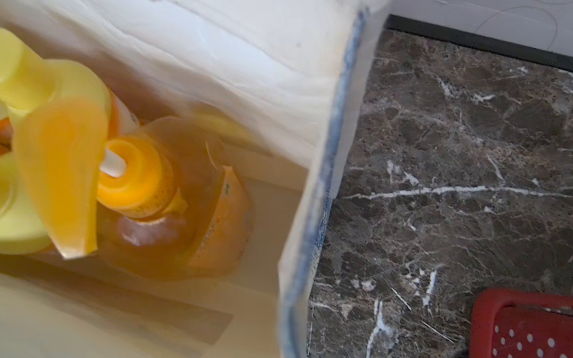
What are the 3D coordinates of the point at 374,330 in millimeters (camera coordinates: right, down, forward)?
(98, 157, 345)

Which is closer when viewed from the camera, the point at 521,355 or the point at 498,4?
the point at 521,355

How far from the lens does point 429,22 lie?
467mm

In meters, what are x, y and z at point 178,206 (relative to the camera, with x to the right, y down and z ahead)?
(-0.060, 0.015, 0.183)

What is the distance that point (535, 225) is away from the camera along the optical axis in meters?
0.372

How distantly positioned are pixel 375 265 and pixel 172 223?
0.253m

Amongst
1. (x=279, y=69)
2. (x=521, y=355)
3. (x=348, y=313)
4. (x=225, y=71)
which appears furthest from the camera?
(x=348, y=313)

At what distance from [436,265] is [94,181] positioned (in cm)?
35.7

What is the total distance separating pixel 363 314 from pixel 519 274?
7.43 inches

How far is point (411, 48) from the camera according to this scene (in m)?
0.432

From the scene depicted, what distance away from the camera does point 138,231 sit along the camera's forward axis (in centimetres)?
18.3

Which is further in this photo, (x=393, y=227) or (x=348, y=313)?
(x=393, y=227)

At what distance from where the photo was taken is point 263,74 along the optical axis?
5.48 inches

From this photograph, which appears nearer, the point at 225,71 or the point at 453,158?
the point at 225,71

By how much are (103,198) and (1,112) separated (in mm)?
105

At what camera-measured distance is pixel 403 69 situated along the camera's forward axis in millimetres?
426

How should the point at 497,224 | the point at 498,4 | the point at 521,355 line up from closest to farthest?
the point at 521,355
the point at 497,224
the point at 498,4

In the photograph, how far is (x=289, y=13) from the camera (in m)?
0.109

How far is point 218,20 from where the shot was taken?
0.415ft

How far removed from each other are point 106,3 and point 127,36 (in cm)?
1.7

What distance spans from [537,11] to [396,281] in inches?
14.32

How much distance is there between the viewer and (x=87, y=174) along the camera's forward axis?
11.4 centimetres

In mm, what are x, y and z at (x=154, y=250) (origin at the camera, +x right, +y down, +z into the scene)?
(-78, 40, 193)
